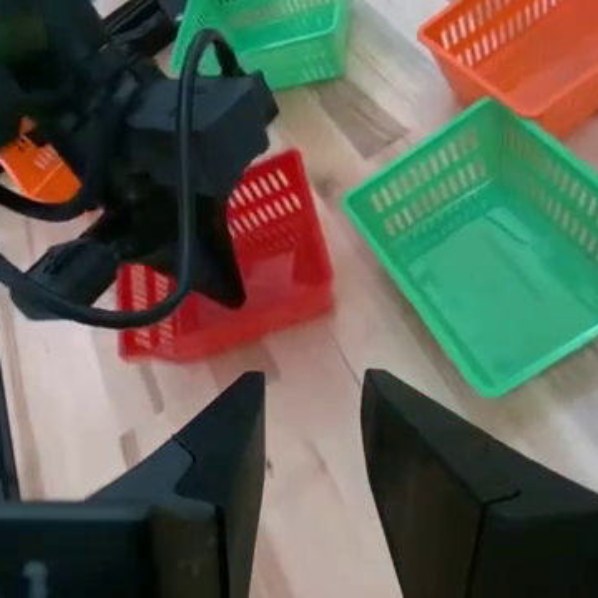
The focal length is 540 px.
Tell me the along-axis distance from the gripper's tips to the orange basket @ (550,55).
33.0 cm.
Which direction, left or right, aligns the end effector with the orange basket @ (550,55)?
Right.
camera to the red basket @ (274,225) distance pls
40.1 cm.
Before grasping the askew green basket @ (525,256), should you move the gripper right?
Yes.
